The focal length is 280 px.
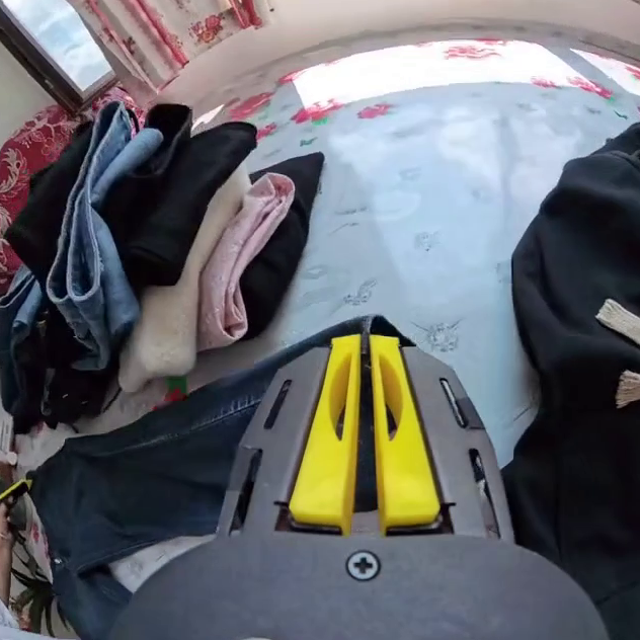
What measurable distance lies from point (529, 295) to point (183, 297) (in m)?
0.374

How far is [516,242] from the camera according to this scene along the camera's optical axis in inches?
12.69

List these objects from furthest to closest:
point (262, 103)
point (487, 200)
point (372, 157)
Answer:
point (262, 103)
point (372, 157)
point (487, 200)

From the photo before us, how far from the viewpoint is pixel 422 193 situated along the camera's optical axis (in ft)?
1.383

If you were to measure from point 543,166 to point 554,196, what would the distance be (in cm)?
16.7

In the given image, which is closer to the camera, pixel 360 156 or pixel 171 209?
pixel 171 209

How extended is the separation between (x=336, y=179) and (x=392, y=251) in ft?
0.729

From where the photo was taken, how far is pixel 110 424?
50.4 centimetres

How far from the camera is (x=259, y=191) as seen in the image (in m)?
0.411

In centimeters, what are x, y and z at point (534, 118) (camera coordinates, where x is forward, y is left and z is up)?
(41.3, -44.0, 45.2)

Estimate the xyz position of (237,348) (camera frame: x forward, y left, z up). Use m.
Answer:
(0.434, 0.129, -0.043)

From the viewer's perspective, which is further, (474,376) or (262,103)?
(262,103)

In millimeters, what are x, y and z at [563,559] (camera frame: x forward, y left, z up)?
(125, -204, -204)

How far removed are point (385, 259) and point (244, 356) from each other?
0.252 meters

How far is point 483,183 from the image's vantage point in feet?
1.266

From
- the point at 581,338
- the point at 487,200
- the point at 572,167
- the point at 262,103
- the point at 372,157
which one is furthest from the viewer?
the point at 262,103

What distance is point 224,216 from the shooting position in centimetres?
36.1

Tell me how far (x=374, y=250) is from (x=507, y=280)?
193 mm

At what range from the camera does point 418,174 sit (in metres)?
0.444

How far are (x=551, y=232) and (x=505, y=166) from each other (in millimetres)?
205

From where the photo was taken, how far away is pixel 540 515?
0.510 ft

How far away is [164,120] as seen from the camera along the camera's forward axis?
12.67 inches

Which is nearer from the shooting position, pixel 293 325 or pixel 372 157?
pixel 293 325
